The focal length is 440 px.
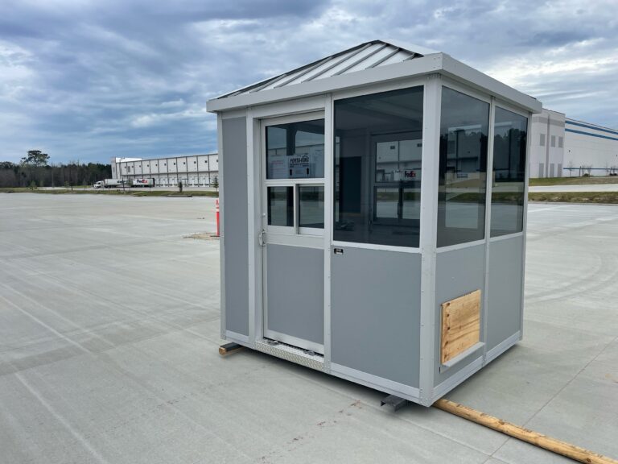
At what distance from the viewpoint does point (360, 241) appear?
360 cm

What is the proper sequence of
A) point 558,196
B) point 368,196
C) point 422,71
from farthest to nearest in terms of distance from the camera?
point 558,196
point 368,196
point 422,71

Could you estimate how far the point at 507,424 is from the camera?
3.13m

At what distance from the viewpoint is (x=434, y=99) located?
3.09 meters

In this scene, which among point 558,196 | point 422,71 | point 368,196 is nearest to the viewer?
point 422,71

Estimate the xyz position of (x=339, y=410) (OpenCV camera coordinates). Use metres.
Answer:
(0.24, 1.39, 3.43)

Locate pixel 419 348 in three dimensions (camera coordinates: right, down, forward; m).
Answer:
(0.83, 0.88, 3.32)

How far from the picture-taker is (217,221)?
16984mm

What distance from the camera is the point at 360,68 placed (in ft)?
11.5

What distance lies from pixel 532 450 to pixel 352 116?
2738 mm

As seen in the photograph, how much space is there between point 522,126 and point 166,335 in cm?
460

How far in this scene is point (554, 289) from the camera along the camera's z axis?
733cm

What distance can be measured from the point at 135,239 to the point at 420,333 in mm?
12517

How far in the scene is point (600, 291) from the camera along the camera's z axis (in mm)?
7152

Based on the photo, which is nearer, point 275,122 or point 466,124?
point 466,124

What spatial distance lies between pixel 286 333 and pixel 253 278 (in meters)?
0.64

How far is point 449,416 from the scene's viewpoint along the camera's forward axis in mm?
3348

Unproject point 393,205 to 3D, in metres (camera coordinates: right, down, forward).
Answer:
(0.67, -0.21, 3.52)

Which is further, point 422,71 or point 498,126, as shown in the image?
point 498,126

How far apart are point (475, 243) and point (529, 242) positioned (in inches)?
396

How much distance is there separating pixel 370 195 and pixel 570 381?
2466mm

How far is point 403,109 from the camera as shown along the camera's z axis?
132 inches
